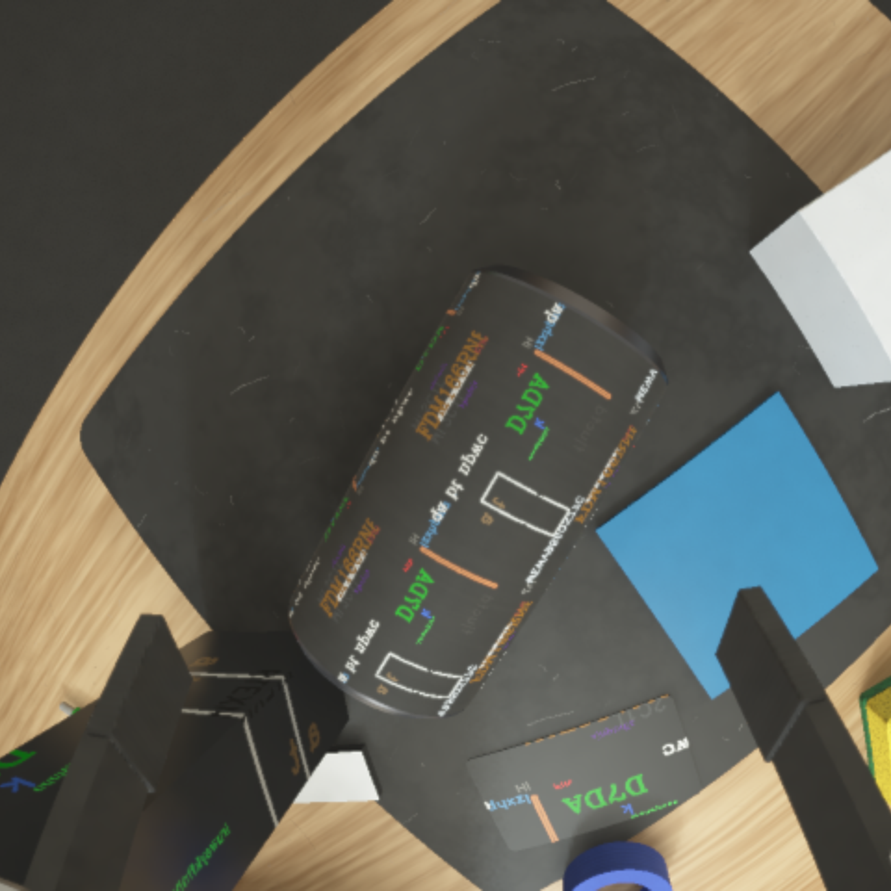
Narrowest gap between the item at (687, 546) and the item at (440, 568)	1.9 centimeters
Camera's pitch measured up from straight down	10 degrees
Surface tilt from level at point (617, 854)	90 degrees
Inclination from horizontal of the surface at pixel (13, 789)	90 degrees
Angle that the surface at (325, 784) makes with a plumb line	90 degrees
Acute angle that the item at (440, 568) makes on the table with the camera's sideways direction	60 degrees
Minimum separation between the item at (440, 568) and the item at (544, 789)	4.7 centimeters
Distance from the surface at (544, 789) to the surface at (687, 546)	11.4 centimeters
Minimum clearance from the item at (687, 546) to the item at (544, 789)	1.2 centimeters
